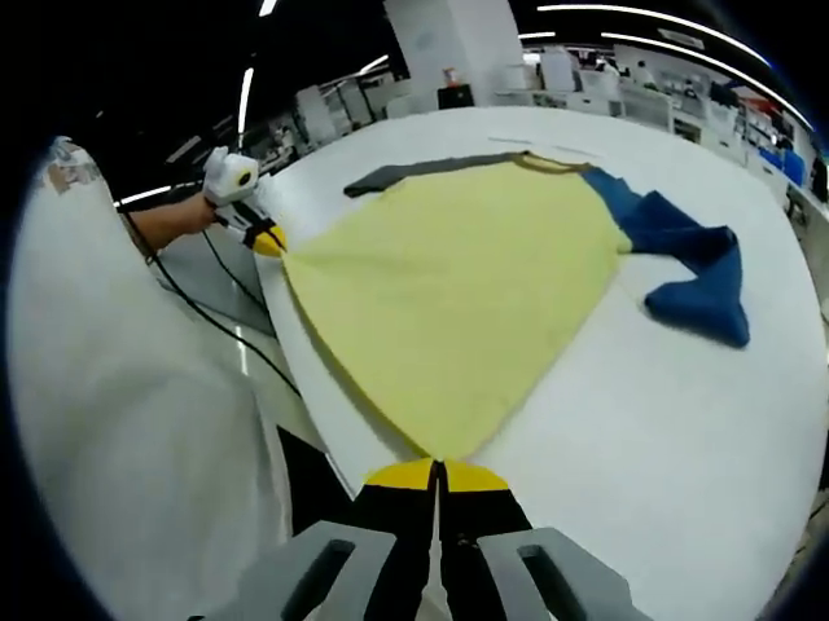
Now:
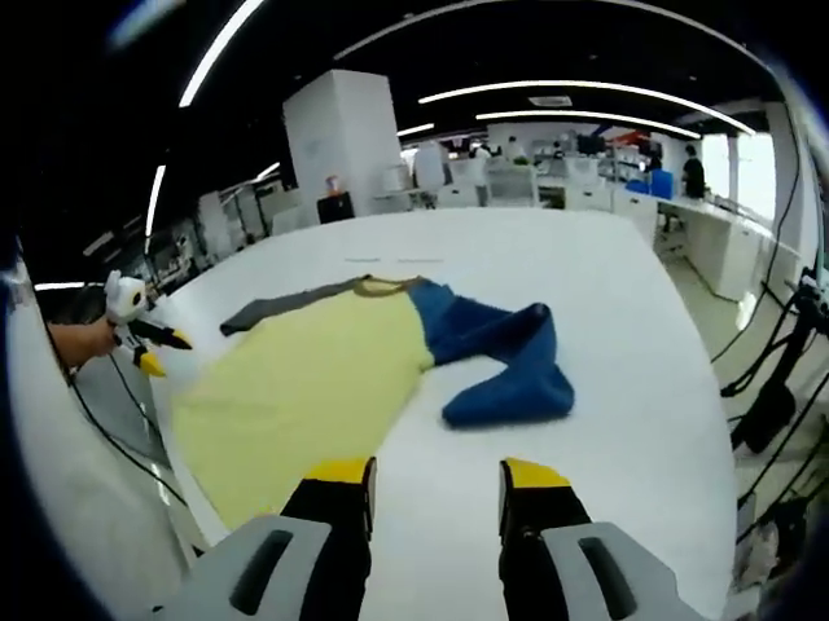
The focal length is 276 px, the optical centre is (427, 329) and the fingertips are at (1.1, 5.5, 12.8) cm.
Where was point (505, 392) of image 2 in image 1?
[705, 300]
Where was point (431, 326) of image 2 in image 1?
[619, 213]
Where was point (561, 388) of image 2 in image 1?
[742, 318]
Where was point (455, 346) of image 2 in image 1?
[652, 239]
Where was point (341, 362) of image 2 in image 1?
[517, 227]
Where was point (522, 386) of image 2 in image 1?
[719, 300]
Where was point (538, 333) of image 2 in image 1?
[726, 256]
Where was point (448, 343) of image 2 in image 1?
[645, 234]
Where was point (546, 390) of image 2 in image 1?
[733, 313]
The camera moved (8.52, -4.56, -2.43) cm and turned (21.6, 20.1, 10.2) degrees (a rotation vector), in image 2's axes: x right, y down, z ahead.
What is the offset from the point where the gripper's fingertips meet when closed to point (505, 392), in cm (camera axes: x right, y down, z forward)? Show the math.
Same point in image 1: (705, 300)
Lens distortion: too large to triangulate
Depth by eye ~ 21.6 cm
Right of the camera ~ 6.5 cm
Down from the camera ~ 5.2 cm
Offset = (right, down, depth) - fingertips = (6.5, 5.2, 21.6) - (1.1, 5.5, 12.8) = (5.4, -0.3, 8.8) cm
Between the fingers? no
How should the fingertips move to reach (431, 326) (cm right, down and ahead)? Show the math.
Same point in image 1: (619, 213)
Lens distortion: too large to triangulate
Depth by eye ~ 32.6 cm
Right of the camera = (x - centre x) * depth / focal length = (431 - 427) * 32.6 / 276 = 0.5 cm
Down from the camera = (y - centre y) * depth / focal length = (326 - 329) * 32.6 / 276 = -0.4 cm
Offset = (right, down, depth) - fingertips = (0.5, -0.4, 32.6) - (1.1, 5.5, 12.8) = (-0.6, -5.9, 19.8) cm
Between the fingers? no
